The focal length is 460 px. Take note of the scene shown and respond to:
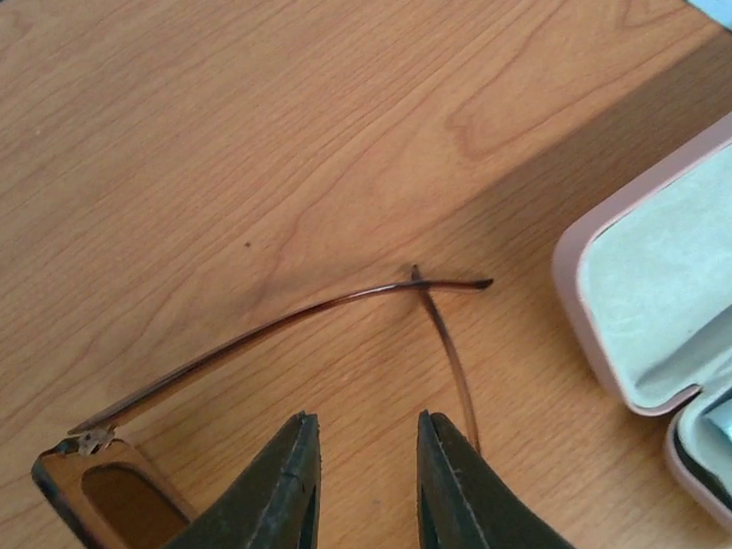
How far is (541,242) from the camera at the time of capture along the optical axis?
0.176 m

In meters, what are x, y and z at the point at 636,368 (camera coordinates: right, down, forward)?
(0.090, 0.031, 0.153)

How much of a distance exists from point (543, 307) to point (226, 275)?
0.121 m

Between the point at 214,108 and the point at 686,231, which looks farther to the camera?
the point at 214,108

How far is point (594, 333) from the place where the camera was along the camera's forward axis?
0.135 metres

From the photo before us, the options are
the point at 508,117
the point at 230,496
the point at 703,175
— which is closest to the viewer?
the point at 230,496

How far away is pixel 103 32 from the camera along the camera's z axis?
21.5 centimetres

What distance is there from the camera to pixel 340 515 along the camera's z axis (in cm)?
15.5

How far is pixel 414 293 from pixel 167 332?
96 millimetres

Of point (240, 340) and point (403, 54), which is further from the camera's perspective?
point (403, 54)

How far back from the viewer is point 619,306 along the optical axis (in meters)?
0.148

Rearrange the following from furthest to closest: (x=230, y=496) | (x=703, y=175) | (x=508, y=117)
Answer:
(x=508, y=117), (x=703, y=175), (x=230, y=496)

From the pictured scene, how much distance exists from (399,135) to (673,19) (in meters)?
0.129

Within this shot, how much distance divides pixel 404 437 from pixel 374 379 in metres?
0.022

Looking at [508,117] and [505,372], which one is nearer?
[505,372]

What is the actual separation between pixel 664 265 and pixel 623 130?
0.217ft

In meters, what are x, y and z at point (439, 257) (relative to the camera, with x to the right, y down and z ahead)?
(0.028, -0.006, 0.176)

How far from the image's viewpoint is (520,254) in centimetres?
17.5

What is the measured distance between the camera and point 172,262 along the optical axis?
183 millimetres

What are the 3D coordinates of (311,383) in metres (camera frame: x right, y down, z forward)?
(-0.020, 0.039, 0.167)

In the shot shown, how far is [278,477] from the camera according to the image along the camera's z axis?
67mm

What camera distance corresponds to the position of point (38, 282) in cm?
18.4

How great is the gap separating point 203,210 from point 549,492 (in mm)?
165
